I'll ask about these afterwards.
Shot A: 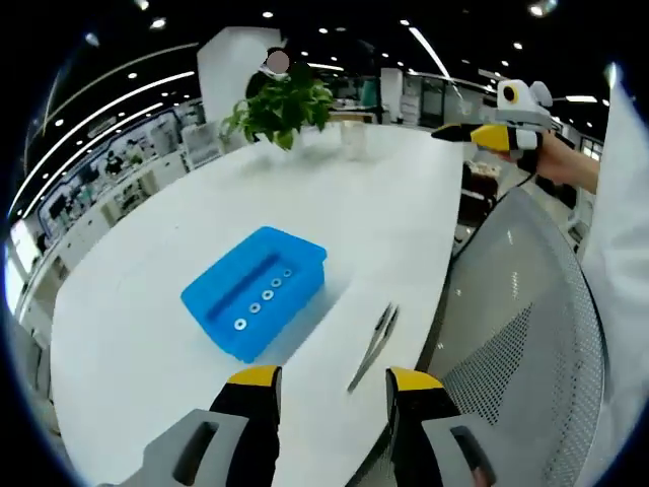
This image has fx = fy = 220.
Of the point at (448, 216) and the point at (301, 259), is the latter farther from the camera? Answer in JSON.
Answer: {"result": false}
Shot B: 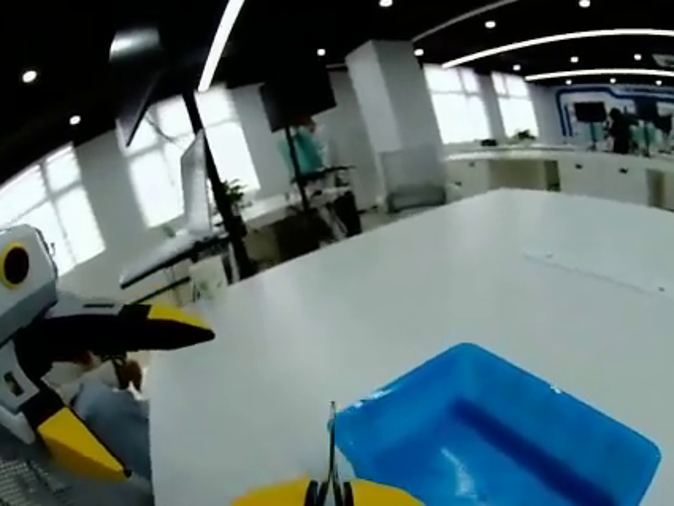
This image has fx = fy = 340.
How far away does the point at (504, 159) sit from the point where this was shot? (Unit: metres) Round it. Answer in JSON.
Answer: {"result_m": 2.93}
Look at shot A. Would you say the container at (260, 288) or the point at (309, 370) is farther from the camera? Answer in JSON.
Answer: {"result": "container at (260, 288)"}
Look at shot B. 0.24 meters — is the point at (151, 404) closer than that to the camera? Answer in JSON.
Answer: {"result": false}
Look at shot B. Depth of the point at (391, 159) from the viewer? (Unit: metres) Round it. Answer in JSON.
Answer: {"result_m": 2.47}
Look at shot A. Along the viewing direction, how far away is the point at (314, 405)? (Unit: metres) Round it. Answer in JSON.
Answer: {"result_m": 0.18}
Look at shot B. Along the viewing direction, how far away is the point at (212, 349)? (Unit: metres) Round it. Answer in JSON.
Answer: {"result_m": 0.43}
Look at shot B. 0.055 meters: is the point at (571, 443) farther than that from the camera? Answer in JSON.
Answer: {"result": true}
